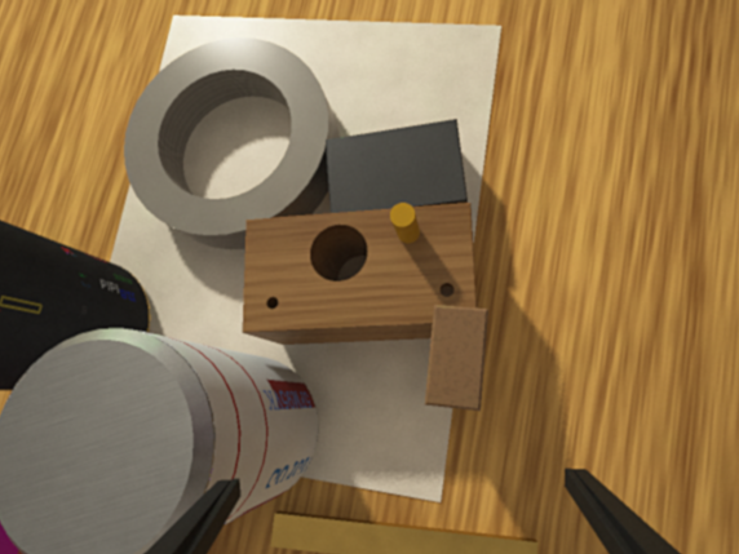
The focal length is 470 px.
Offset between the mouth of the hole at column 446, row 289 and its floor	0.2 in
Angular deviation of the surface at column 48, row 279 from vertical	0 deg
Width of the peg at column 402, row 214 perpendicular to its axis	0.4 in
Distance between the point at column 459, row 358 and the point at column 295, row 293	3.9 in
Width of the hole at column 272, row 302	0.2 in
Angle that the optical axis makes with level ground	71 deg
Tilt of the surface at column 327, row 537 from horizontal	0 deg
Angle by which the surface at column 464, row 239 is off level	1 deg
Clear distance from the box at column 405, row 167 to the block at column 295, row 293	0.2 in
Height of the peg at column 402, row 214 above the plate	0.8 in
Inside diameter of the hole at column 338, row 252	1.0 in
